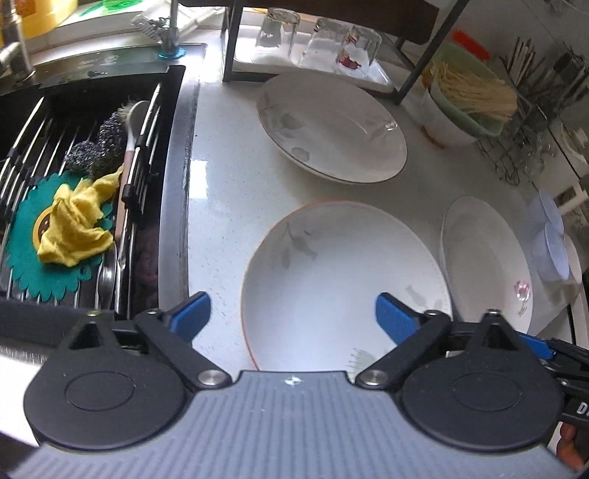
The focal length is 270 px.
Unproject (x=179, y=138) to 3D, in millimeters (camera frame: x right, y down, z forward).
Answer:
(-118, -97, 261)

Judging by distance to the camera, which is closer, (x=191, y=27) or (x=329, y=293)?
(x=329, y=293)

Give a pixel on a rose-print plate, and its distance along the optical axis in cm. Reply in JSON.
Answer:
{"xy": [486, 262], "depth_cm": 30.2}

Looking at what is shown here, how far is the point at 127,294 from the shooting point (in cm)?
21.2

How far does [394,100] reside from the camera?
16.04 inches

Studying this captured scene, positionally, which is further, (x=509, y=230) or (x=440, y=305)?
(x=509, y=230)

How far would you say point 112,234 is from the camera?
10.73 inches

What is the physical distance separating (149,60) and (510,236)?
58.2cm

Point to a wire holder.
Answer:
(530,147)

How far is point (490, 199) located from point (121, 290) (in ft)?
1.74

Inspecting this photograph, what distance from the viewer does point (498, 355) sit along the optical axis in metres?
0.06

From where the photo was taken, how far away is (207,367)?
63 millimetres

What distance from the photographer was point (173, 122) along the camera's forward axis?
0.27 metres

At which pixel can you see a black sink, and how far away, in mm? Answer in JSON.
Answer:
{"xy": [173, 184], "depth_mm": 237}

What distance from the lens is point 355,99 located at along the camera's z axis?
12.99 inches

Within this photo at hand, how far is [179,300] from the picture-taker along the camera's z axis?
19.4cm

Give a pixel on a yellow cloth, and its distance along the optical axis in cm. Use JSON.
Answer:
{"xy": [77, 221], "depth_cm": 23.2}

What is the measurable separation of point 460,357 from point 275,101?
0.31 meters

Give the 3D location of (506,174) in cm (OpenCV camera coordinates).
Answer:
(45.0, -12.0, 44.3)

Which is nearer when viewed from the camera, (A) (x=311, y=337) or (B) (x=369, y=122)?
(A) (x=311, y=337)

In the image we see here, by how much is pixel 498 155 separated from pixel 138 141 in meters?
0.67
